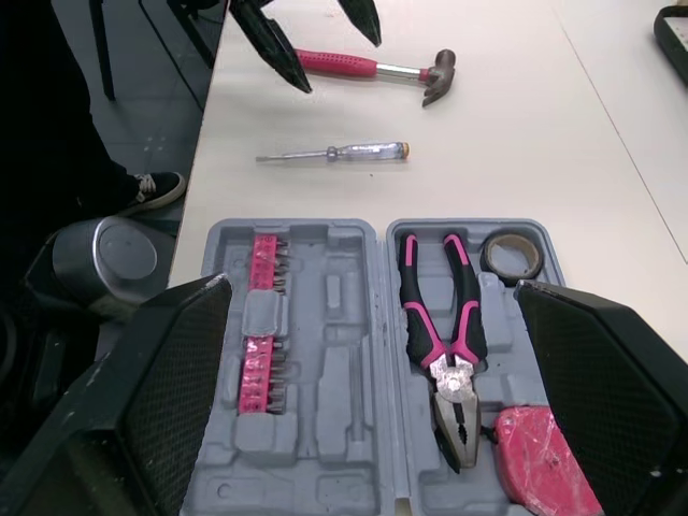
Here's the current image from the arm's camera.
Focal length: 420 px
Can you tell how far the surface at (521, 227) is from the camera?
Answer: about 0.313 m
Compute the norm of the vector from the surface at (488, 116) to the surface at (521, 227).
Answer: about 0.146 m
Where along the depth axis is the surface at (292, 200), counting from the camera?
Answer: about 0.346 m
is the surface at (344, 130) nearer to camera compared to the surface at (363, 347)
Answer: no
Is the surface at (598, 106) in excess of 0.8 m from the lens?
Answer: no
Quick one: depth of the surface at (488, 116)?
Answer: about 0.403 m
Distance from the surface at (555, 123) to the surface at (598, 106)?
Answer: about 0.059 m
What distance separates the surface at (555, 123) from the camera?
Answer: about 0.404 m
